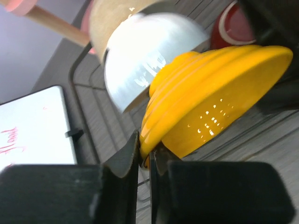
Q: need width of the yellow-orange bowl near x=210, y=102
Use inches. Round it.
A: around 3 inches
